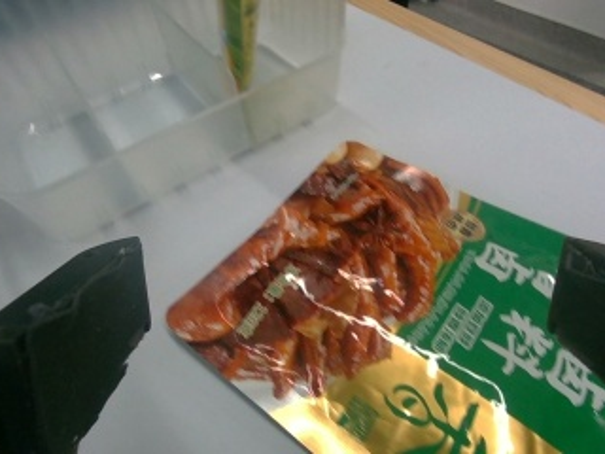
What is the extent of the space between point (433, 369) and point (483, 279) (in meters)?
0.05

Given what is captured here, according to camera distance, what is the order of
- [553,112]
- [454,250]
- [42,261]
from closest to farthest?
[454,250] → [42,261] → [553,112]

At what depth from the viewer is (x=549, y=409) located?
0.532ft

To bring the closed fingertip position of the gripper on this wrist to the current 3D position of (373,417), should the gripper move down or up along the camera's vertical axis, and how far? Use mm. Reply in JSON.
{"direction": "down", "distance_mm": 72}

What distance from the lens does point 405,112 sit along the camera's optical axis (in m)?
0.30

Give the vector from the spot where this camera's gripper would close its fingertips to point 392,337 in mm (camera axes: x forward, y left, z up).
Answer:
(71, -29, -43)

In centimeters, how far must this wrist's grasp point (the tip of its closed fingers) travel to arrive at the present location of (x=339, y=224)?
11.5

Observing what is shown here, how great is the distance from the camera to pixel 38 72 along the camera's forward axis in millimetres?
292

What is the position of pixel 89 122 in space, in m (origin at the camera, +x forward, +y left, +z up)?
(0.316, 0.162, 0.080)

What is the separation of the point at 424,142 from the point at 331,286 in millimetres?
132

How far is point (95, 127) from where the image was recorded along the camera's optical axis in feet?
1.02

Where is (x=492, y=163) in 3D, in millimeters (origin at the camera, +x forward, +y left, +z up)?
(259, -121, 40)

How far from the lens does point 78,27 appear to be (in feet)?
0.95

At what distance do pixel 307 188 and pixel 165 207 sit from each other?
8.9cm

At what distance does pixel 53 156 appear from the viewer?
0.30m

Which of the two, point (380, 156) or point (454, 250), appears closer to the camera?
point (454, 250)

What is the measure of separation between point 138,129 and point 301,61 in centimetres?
13.8

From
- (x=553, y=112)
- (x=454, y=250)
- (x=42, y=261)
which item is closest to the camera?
(x=454, y=250)

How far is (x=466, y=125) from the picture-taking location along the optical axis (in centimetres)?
28.3

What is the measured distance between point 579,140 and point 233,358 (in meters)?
0.26

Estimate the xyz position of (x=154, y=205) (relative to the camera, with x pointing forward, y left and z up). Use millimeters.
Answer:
(259, 93, 14)

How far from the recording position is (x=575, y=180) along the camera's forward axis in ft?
0.81

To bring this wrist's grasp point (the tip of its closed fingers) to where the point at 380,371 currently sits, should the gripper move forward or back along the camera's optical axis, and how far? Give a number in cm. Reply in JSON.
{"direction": "forward", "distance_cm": 6.4}

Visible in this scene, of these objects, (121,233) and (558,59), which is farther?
(558,59)

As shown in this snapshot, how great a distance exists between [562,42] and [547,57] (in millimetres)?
93

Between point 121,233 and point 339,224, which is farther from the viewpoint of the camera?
point 121,233

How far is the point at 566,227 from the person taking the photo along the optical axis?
22.6 centimetres
